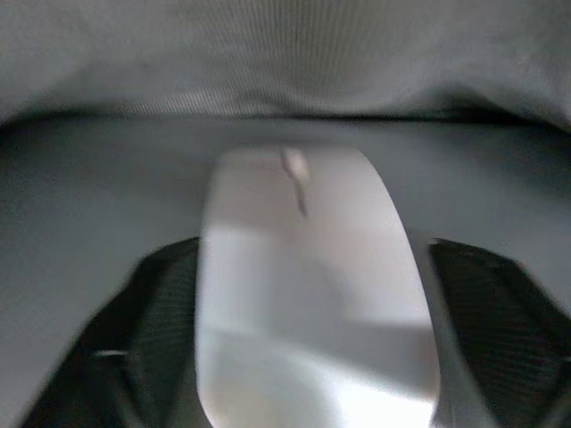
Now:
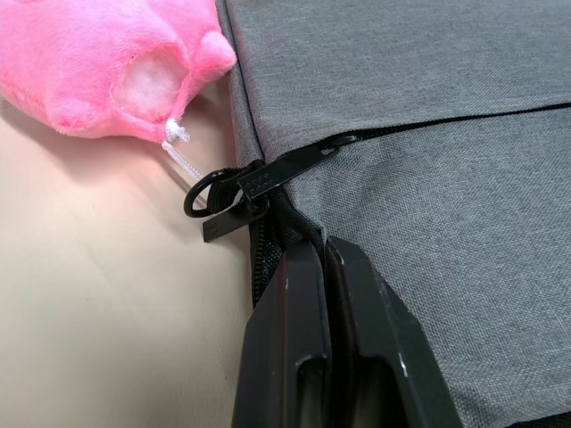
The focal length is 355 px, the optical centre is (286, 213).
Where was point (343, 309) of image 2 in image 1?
on the gripper
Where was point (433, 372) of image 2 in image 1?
on the gripper
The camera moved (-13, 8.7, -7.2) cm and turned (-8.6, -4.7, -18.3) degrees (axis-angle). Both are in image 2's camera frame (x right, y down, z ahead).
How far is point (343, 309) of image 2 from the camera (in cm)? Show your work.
Match in image 1: it moves with the camera, so can't triangulate
Depth ≈ 6.6 cm
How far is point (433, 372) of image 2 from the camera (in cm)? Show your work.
Match in image 1: it moves with the camera, so can't triangulate
Depth ≈ 5.8 cm
